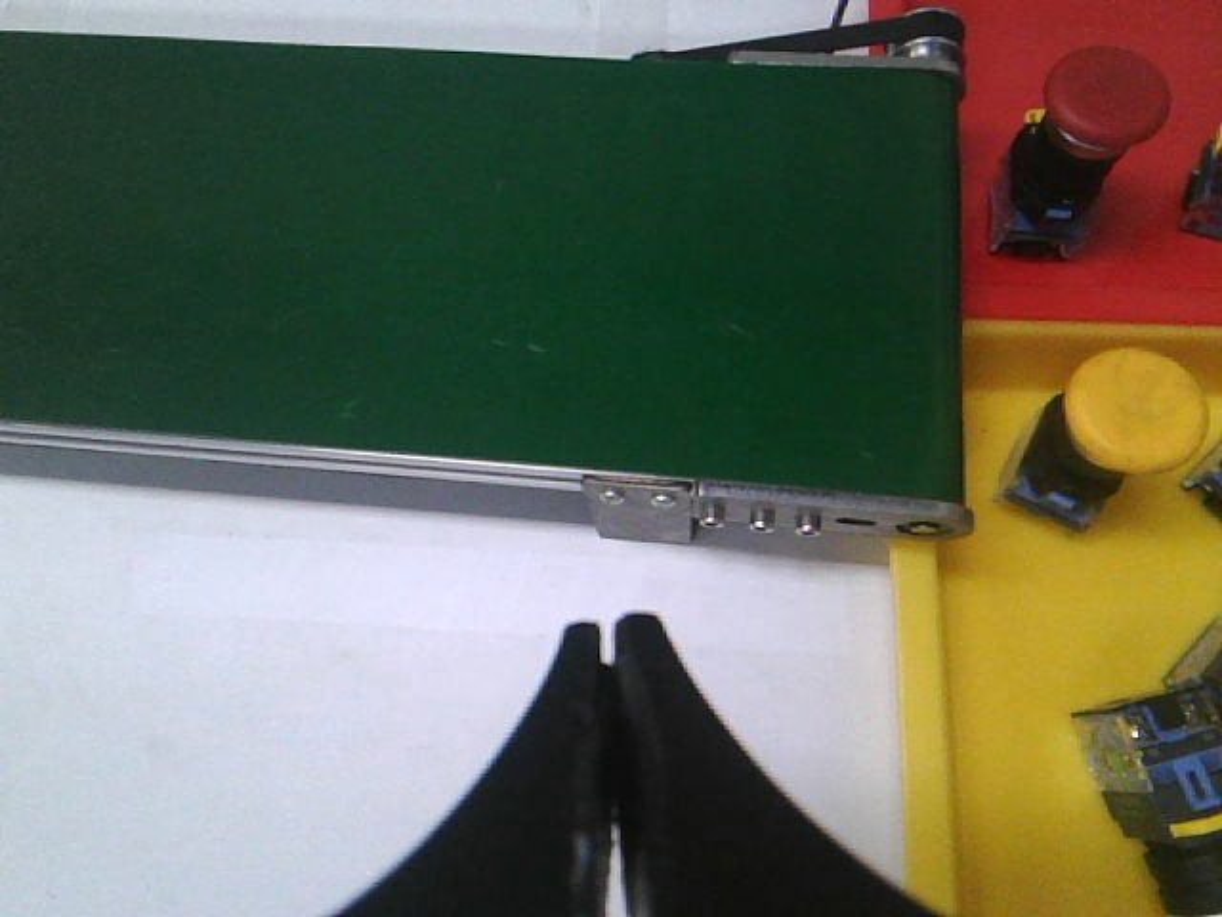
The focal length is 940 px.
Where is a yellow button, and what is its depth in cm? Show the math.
Position in the image: (1135, 405)
Opposite edges: (1136, 348), (1136, 472)
Apparent span = 472 − 348 = 124 px
True span ≈ 3.6 cm
Distance = focal length × true span ÷ apparent span = 940 × 3.6 ÷ 124 = 27.3 cm
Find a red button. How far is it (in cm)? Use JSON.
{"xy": [1104, 94], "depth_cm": 29.9}
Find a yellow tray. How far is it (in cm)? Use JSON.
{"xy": [1045, 619], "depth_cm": 32.2}
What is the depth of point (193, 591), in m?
0.35
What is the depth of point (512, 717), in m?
0.33
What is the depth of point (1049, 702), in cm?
31.4
